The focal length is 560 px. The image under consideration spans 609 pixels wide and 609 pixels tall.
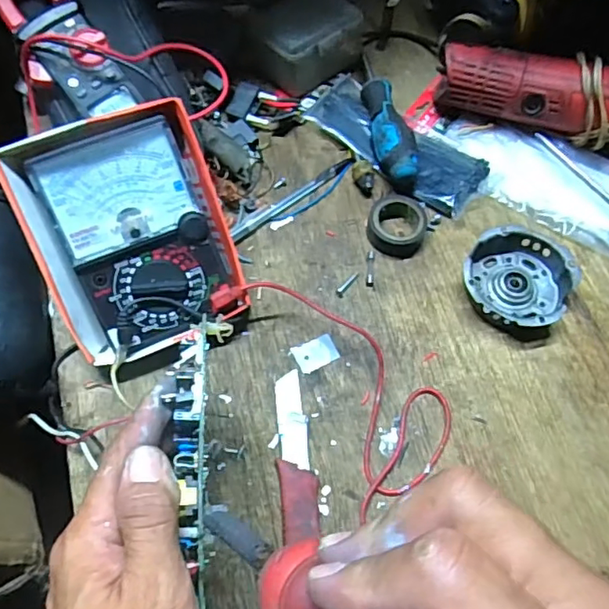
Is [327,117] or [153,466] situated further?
[327,117]

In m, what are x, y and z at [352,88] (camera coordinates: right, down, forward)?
(0.047, -0.212, 0.550)

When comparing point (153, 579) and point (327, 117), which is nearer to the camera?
point (153, 579)

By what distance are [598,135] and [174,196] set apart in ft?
1.208

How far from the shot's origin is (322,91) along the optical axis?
1.773 ft

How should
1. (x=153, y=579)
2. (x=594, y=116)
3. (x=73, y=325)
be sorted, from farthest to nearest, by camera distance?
(x=594, y=116)
(x=73, y=325)
(x=153, y=579)

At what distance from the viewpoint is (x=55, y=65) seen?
1.378ft

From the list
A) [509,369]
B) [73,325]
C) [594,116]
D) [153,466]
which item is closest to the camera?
[153,466]

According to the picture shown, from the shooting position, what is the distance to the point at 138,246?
397mm

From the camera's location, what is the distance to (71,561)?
23.0cm

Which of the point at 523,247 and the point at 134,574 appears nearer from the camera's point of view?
the point at 134,574

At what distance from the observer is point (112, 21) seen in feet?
1.472

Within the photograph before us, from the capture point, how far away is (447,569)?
135 mm

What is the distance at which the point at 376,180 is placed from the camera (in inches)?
19.97

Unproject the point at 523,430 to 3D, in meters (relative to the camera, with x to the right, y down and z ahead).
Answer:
(0.162, 0.093, 0.416)

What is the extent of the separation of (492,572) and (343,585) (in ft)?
0.134

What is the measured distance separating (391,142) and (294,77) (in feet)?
0.379

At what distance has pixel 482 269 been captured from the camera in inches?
18.49

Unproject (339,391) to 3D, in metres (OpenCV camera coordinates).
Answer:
(0.027, 0.067, 0.428)

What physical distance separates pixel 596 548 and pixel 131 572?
1.039ft

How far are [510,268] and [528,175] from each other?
93 millimetres

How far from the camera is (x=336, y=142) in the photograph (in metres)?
0.528

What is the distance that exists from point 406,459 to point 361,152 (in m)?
0.279
